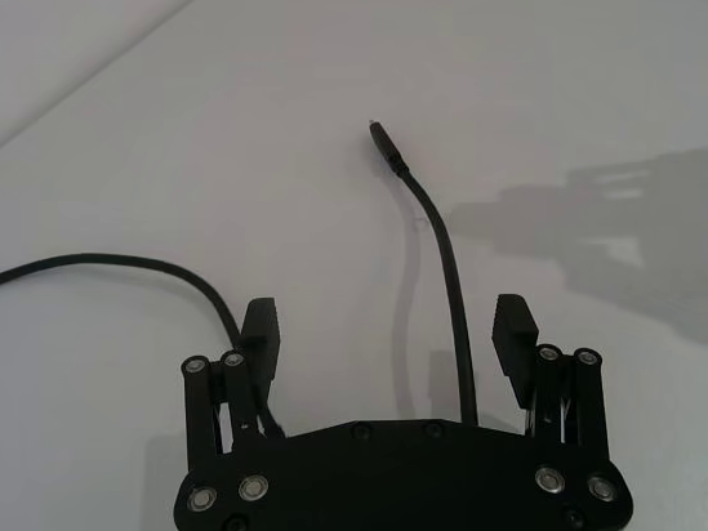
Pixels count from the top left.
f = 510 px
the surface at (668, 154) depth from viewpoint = 23.0 cm
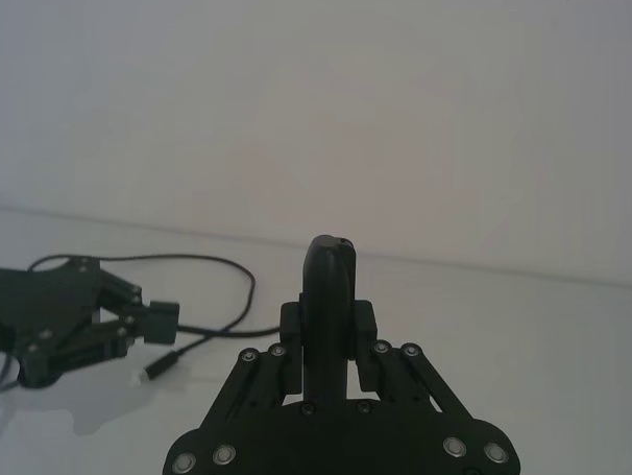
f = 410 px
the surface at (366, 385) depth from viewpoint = 14.9 cm
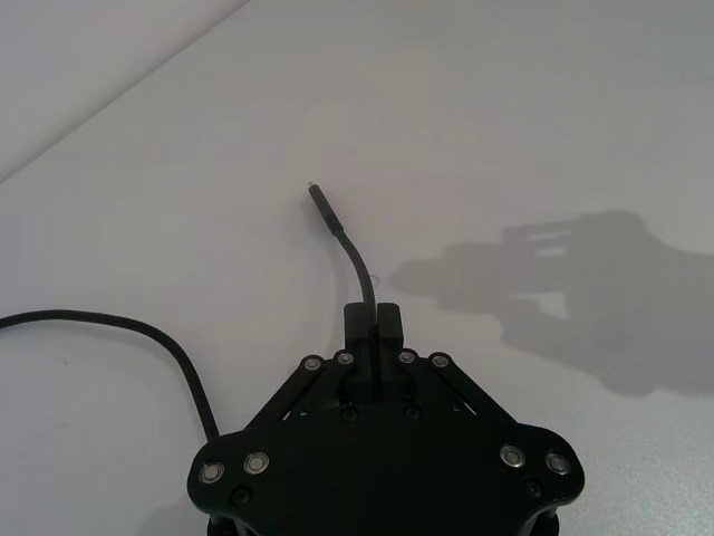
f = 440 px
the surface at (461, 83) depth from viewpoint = 32.1 cm
